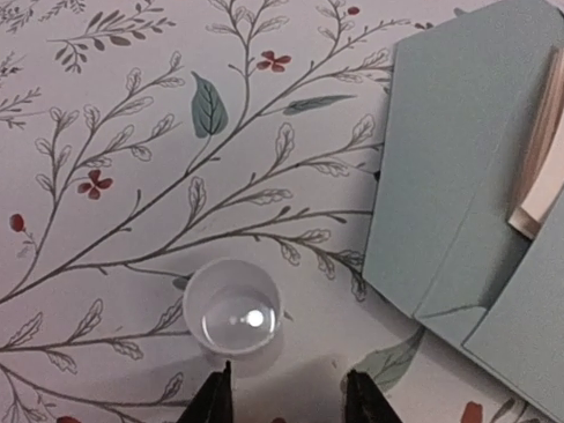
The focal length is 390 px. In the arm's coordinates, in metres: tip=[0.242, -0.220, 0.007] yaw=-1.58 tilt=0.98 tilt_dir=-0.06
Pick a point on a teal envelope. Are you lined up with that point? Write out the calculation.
Teal envelope: at (555, 313)
Spot straight below the gripper: (289, 389)
Offset right in the picture ~ 0.081 m
Offset up in the picture ~ 0.014 m
Picture right, in the arm's axes = (cos(yaw), sin(yaw)) = (cos(-1.58), sin(-1.58)) = (-0.009, -1.000)
Picture up, in the arm's axes = (-sin(yaw), cos(yaw)) = (1.000, -0.009)
Move = offset right * picture right + offset up * picture up = 0.081 * (-0.009, -1.000) + 0.014 * (1.000, -0.009) = (0.013, -0.081) m
Target = tip + move = (0.242, -0.220) + (0.013, -0.081) = (0.255, -0.301) m
Distance to move = sqrt(0.013**2 + (-0.081)**2) = 0.082 m
Lined up (within 0.02 m)? 0.082 >= 0.02, so no
